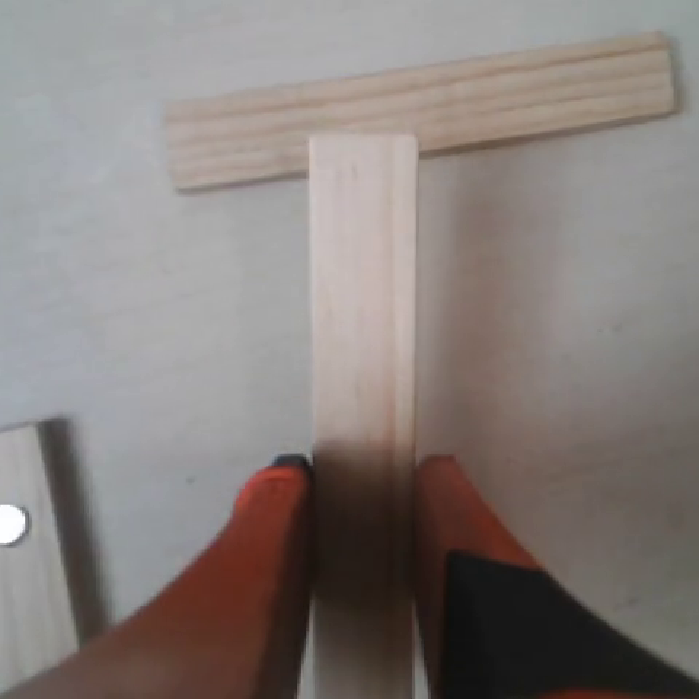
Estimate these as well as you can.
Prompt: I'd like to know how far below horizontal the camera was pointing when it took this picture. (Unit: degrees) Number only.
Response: 86

